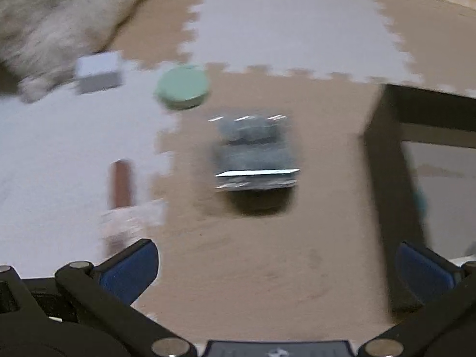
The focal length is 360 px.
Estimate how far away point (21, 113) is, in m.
0.30
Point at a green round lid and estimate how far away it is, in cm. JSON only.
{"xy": [182, 87], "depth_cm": 33.9}
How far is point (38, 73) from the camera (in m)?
0.30
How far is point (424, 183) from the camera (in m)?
0.32
